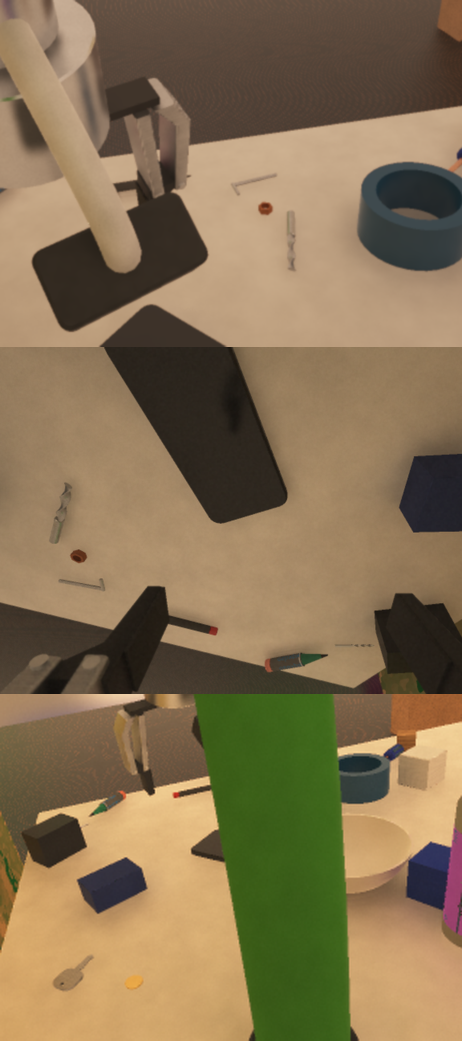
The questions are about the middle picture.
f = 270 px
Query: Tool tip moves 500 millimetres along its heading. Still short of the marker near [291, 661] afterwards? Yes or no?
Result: no
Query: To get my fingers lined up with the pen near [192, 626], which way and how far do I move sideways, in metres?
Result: About 0.095 metres to the left, I think.
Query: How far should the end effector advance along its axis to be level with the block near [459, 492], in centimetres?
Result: The block near [459, 492] is 7.8 centimetres ahead.
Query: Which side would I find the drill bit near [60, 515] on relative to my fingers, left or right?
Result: Left!
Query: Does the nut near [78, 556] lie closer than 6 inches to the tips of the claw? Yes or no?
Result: no
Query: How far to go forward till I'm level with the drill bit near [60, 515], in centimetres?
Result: The drill bit near [60, 515]: 13.7 centimetres.
